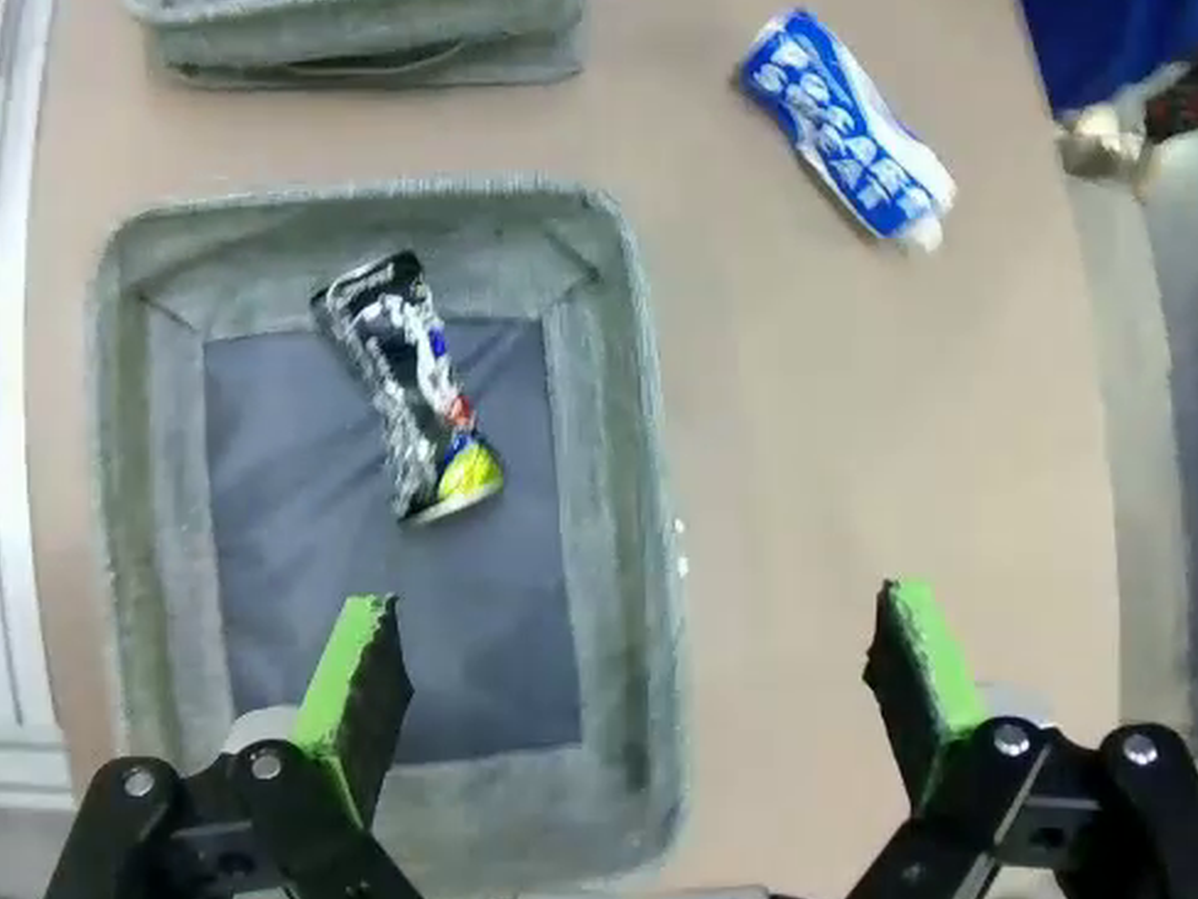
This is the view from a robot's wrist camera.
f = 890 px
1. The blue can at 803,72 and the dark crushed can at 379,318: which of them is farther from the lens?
The blue can
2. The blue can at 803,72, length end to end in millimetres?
141 millimetres
